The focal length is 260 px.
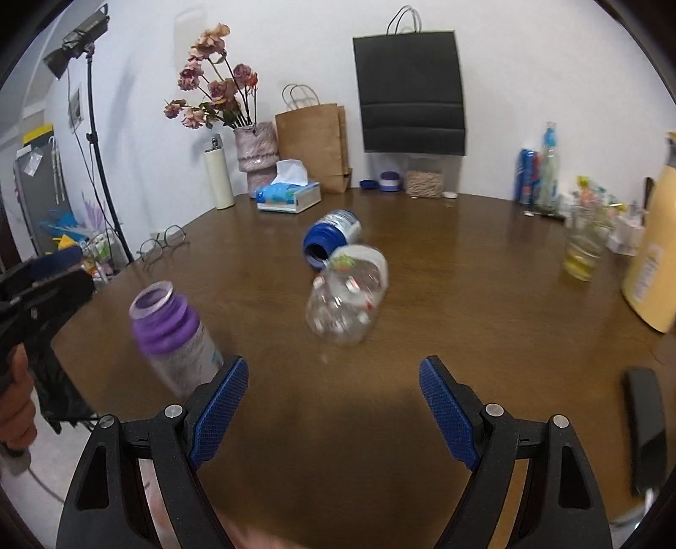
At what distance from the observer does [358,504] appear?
0.410 feet

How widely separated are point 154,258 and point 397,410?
572mm

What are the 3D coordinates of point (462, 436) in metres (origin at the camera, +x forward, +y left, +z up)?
(0.066, -0.041, -0.048)

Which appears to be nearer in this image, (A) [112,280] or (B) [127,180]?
(A) [112,280]

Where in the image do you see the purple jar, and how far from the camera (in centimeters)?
(173, 333), 16.9 centimeters

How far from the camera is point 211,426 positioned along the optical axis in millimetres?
72

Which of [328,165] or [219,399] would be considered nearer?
[219,399]

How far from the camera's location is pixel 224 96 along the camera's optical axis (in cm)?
50.2

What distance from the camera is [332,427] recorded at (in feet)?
0.58

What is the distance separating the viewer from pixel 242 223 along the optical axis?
579 millimetres

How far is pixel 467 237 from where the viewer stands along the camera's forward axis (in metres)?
0.41

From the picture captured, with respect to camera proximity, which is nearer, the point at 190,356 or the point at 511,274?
the point at 190,356

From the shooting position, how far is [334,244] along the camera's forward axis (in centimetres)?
33.1

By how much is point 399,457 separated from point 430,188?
0.61m

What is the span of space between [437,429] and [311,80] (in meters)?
0.84

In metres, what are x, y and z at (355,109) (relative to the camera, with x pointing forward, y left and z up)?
(0.611, -0.062, 0.502)

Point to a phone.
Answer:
(644, 422)

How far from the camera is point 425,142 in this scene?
1.654ft

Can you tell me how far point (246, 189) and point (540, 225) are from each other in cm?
91.6
